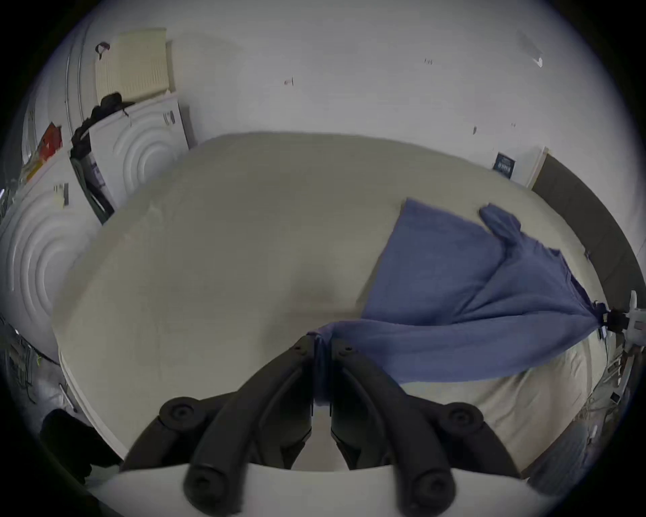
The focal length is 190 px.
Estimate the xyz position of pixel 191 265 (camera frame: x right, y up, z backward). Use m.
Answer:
(-0.194, -0.009, -0.239)

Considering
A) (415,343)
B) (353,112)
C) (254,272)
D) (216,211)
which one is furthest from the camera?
(353,112)

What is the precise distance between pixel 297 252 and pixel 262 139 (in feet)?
2.376

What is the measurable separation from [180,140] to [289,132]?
612 mm

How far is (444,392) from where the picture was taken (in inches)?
5.36

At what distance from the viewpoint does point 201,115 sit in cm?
74.4

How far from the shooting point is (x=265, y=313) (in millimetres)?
199

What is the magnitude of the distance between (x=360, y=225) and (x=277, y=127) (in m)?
0.871

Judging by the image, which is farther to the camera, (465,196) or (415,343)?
(465,196)

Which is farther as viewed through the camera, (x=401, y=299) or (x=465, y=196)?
(x=465, y=196)

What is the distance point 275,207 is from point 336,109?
760mm

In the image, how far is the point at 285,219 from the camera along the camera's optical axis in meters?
0.306

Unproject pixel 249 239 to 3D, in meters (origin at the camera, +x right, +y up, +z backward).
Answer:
(-0.112, 0.030, -0.274)

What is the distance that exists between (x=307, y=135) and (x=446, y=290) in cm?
83.1

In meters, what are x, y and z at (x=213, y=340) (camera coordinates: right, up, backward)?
(-0.120, -0.089, -0.174)

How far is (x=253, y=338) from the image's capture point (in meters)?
0.180

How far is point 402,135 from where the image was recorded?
78.0 cm

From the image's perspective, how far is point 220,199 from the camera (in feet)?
1.162

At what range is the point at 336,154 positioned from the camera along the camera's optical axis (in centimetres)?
54.3

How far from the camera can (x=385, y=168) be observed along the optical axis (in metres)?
0.481

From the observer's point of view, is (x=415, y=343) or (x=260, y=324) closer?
(x=415, y=343)

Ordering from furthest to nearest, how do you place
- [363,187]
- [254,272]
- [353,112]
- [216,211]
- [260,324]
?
[353,112], [363,187], [216,211], [254,272], [260,324]

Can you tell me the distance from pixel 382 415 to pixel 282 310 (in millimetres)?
168
